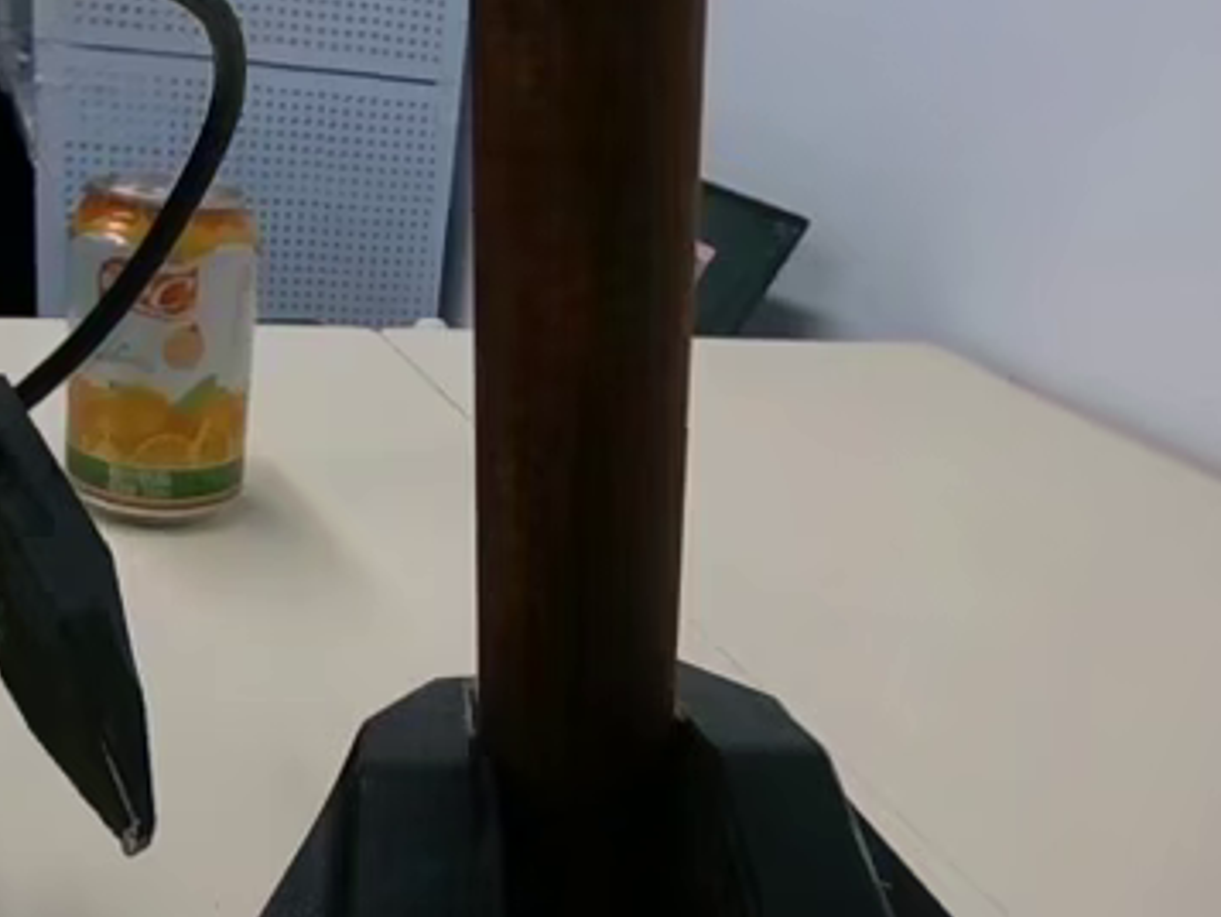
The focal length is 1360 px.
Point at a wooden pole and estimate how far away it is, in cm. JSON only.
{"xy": [589, 285], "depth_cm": 7.1}
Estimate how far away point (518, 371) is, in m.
0.07
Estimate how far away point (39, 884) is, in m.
0.29
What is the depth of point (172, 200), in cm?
26.7
